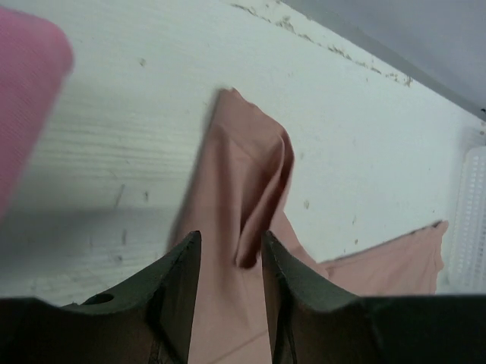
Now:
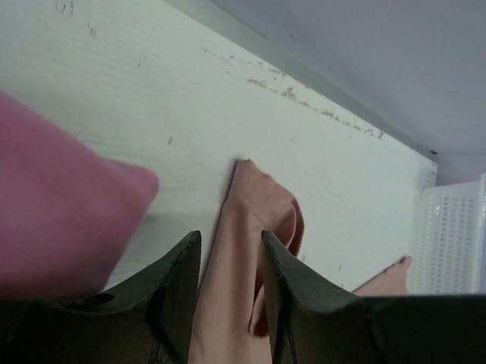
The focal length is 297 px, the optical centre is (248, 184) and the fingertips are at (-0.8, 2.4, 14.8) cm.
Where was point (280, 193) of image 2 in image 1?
[267, 124]
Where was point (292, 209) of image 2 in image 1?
[280, 141]
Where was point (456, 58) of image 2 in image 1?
out of view
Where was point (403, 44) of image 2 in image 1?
out of view
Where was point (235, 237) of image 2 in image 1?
[218, 166]
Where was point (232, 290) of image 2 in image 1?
[217, 222]
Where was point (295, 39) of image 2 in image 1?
out of view
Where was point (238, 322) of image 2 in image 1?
[223, 254]
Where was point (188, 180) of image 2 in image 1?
[165, 106]
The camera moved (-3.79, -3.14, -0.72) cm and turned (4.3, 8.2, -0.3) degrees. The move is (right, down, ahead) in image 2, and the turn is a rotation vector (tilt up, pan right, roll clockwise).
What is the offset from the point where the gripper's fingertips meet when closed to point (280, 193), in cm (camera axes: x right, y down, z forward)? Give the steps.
Match in image 1: (267, 124)
Lens distortion: small
Without the rotation = (267, 124) rotated by (-4.3, -8.2, 0.3) degrees = (225, 147)
Shift in x = 225 - 280 = -55 px
Pixels from centre = 225 - 248 = -23 px
Depth = (focal length · move right - pixels from centre · move ahead) / shift = (297 · (-3.79) - (-23) · (-0.72)) / (-55) = (-1125.63 - 16.56) / (-55) = -1142.19 / (-55) = 20.8 cm
Right of the camera = (x - centre x) · depth / focal length = (280 - 248) · 20.8 / 297 = 2.2 cm
Down from the camera = (y - centre y) · depth / focal length = (193 - 184) · 20.8 / 297 = 0.6 cm
Offset = (right, down, depth) - fingertips = (2.2, 0.6, 20.8) - (-0.8, 2.4, 14.8) = (3.0, -1.8, 6.0) cm
Between the fingers? no
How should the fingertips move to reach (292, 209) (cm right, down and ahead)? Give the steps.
Match in image 1: (280, 141)
Lens distortion: small
Without the rotation = (280, 141) rotated by (-4.3, -8.2, 0.3) degrees = (237, 164)
Shift in x = 237 - 292 = -55 px
Pixels from centre = 237 - 248 = -11 px
Depth = (focal length · move right - pixels from centre · move ahead) / shift = (297 · (-3.79) - (-11) · (-0.72)) / (-55) = (-1125.63 - 7.92) / (-55) = -1133.55 / (-55) = 20.6 cm
Right of the camera = (x - centre x) · depth / focal length = (292 - 248) · 20.6 / 297 = 3.1 cm
Down from the camera = (y - centre y) · depth / focal length = (209 - 184) · 20.6 / 297 = 1.7 cm
Offset = (right, down, depth) - fingertips = (3.1, 1.7, 20.6) - (-0.8, 2.4, 14.8) = (3.9, -0.7, 5.8) cm
Between the fingers? no
